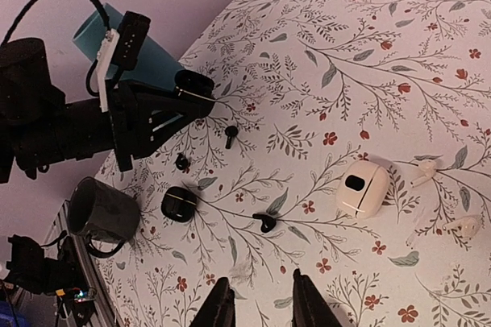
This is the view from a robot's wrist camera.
> Held up as a printed transparency and seen from its printed side, which side of the small black earbud near (268, 221) would the white stemmed earbud near (427, 166) be on, right or left?
Right
> Taking error as where the robot ended minus where it should be, in image x increasing rightward: if it should be at the small black earbud near (268, 221) but ended at the white stemmed earbud near (427, 166), is the error negative or positive?
Positive
> Bucketing x into two bins where bin 0 is the left half, which does the charging case near (363, 188) fall in, column 0 or column 1?
Column 1
